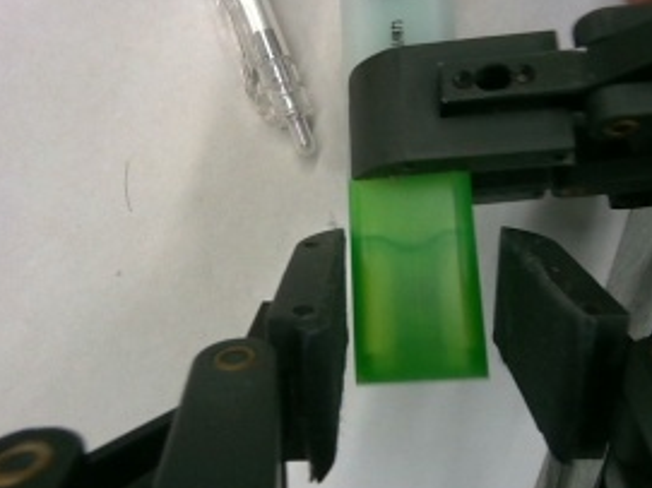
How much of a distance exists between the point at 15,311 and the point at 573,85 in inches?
6.01

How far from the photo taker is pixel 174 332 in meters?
0.157

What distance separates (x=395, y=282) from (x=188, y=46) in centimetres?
11.1

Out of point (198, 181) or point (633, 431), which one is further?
point (198, 181)

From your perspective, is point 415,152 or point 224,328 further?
point 224,328

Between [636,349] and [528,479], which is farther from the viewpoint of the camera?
[528,479]

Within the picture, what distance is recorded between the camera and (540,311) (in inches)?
3.17

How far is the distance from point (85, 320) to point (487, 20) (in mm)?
158

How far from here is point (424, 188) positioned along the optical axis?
0.091 m

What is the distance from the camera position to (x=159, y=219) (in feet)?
0.522

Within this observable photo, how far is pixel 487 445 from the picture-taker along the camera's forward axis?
0.533 feet

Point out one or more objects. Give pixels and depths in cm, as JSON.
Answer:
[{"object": "translucent green cap", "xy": [417, 308], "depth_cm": 9.1}]

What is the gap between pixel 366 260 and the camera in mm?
94

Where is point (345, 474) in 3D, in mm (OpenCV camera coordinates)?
(6, 70, 158)

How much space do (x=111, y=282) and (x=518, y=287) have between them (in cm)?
11.6

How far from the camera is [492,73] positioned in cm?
7.6

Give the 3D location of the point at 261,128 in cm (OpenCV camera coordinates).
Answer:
(-1.9, -3.6, 16.3)

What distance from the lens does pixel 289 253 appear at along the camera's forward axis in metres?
0.161
